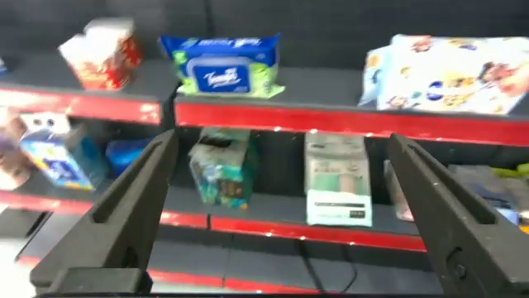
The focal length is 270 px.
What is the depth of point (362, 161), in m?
0.788
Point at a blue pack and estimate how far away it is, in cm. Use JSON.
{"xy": [221, 64], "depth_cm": 44.1}
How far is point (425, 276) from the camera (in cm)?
101.6
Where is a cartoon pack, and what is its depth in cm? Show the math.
Pixel: (450, 74)
Endpoints: (443, 111), (445, 37)
Apparent size = sqrt((445 - 443)^2 + (111 - 37)^2) = 74 px
Real size: about 11.6 cm
Distance = focal length * real size / apparent size = 270 * 11.6 / 74 = 42.3 cm
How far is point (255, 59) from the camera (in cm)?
43.7
